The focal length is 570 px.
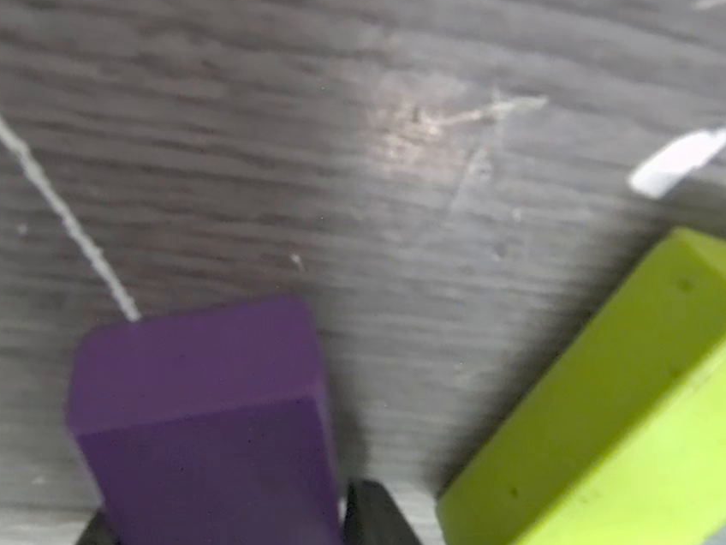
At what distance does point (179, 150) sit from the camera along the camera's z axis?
0.058 m

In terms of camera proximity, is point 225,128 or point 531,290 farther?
point 531,290

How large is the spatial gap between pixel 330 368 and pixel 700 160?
5.1cm

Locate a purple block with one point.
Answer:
(200, 411)

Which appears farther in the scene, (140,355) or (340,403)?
(340,403)

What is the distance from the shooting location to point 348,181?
2.61 inches

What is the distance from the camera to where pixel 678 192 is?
0.262 ft

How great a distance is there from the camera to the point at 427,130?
0.065m

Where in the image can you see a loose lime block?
[678, 439]

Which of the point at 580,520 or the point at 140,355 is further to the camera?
the point at 580,520

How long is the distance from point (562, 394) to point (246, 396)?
4.7 centimetres

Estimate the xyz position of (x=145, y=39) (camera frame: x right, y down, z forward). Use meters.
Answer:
(-0.021, -0.021, 0.050)

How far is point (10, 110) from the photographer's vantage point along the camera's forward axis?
0.165 ft

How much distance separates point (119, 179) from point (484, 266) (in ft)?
0.154

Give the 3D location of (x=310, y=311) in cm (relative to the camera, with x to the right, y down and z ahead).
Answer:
(-0.7, 0.5, 7.7)

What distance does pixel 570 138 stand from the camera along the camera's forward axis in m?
0.071

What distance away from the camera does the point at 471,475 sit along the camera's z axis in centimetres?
10.3

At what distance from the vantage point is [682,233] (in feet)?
0.265
